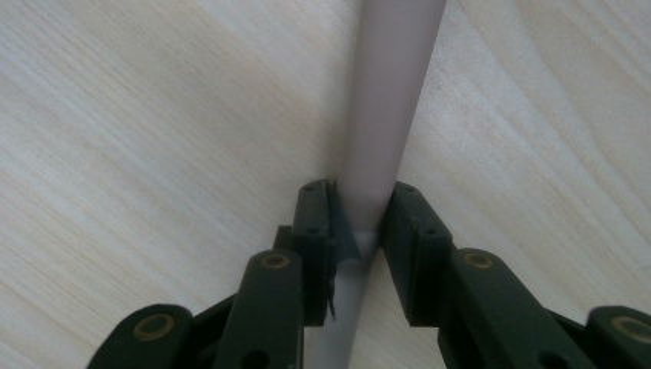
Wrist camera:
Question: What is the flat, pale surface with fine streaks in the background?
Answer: It is a light surface with a wood-grain pattern.

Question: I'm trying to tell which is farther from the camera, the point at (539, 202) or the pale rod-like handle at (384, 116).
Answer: the point at (539, 202)

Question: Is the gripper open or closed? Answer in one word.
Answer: Closed

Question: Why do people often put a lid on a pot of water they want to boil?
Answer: The lid keeps heat in, so the water boils sooner.

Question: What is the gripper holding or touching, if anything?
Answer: A pale, smooth rod

